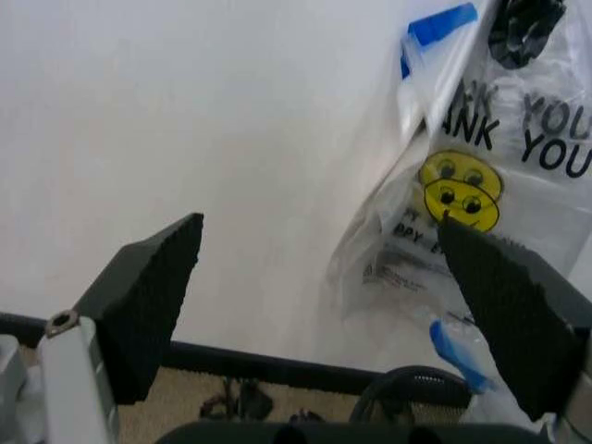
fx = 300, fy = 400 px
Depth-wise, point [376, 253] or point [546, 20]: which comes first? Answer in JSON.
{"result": "point [546, 20]"}

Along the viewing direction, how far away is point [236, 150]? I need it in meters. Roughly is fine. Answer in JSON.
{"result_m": 0.41}

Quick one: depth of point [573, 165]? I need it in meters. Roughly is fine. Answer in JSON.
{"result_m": 0.37}

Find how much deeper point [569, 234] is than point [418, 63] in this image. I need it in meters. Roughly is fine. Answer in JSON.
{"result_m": 0.06}

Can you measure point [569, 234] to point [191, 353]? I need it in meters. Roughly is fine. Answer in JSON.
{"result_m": 0.60}

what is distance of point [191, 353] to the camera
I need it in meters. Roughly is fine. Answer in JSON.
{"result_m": 0.55}

